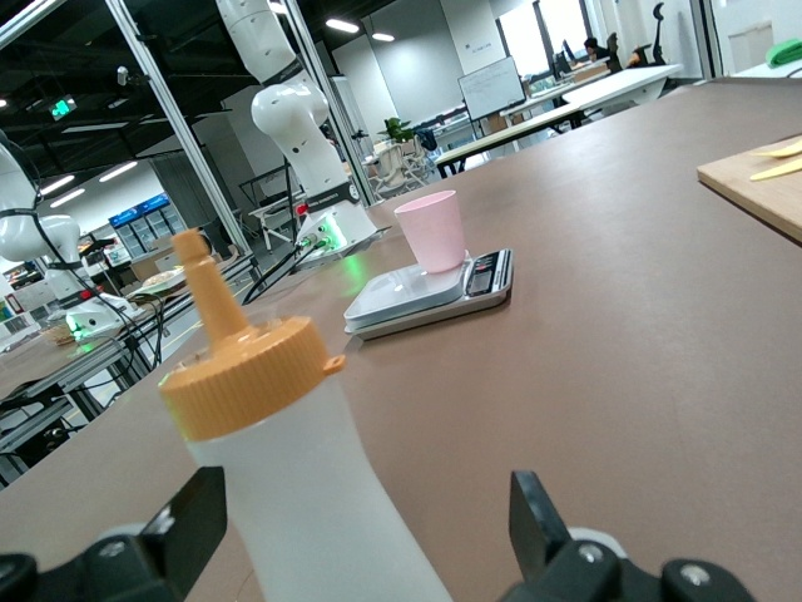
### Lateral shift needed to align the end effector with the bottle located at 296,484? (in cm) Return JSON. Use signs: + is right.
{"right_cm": -2}

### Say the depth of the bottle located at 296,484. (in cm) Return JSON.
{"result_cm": 13}

